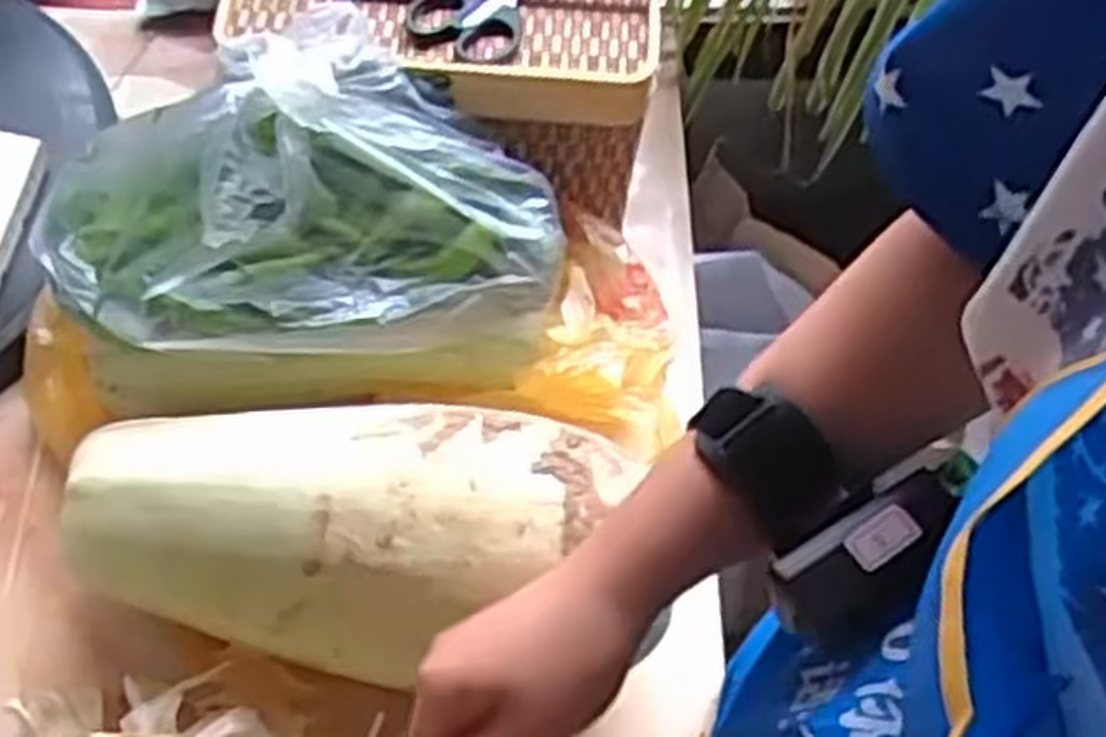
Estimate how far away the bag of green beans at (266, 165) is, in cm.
59.5
